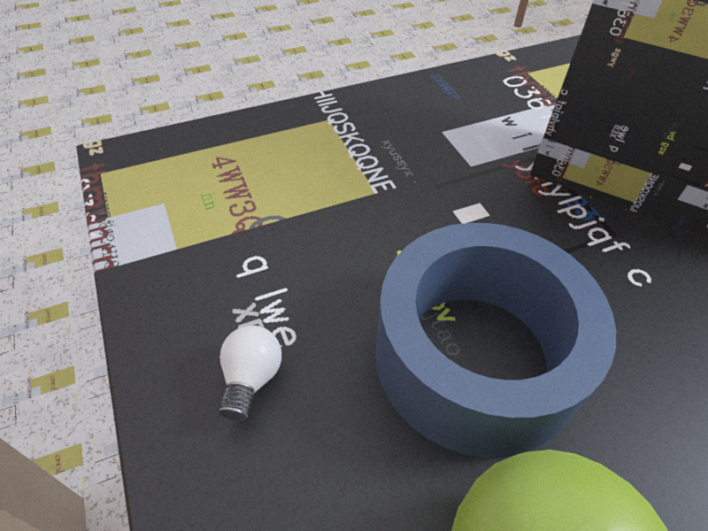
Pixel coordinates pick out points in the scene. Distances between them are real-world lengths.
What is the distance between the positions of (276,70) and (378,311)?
151.9 centimetres

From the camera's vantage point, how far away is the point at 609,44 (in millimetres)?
292

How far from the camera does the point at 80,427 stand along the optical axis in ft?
3.011

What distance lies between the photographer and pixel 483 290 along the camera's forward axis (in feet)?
0.982

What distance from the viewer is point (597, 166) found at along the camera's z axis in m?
0.346

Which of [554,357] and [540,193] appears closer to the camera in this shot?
[554,357]

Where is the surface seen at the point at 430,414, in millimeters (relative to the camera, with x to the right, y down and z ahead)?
(35, 67, 236)

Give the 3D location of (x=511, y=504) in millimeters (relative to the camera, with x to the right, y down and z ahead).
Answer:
(53, 80, 176)

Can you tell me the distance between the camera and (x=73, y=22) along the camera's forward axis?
1821 mm

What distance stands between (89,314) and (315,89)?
92.5cm

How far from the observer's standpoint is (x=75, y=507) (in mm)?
799

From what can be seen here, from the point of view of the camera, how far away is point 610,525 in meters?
0.165

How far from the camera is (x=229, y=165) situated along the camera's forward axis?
37.9 centimetres

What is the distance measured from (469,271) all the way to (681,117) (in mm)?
153

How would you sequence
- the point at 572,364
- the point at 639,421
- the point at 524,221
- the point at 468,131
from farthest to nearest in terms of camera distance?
1. the point at 468,131
2. the point at 524,221
3. the point at 639,421
4. the point at 572,364

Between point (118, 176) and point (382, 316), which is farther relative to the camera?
point (118, 176)

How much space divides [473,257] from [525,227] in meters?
0.087
